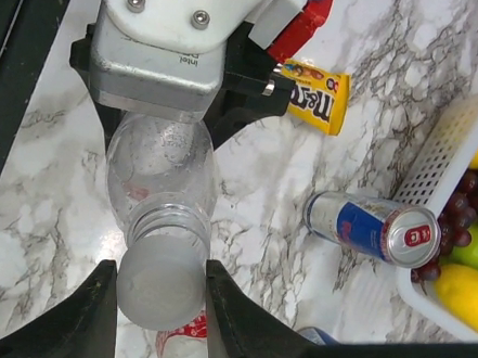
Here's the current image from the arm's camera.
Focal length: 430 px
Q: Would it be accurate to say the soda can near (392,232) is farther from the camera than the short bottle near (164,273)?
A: yes
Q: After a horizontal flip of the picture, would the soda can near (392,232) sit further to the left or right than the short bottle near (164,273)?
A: left
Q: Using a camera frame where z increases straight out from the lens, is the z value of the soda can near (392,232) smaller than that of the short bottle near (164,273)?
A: no
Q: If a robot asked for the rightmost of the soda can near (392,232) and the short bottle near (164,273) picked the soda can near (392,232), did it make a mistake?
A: no
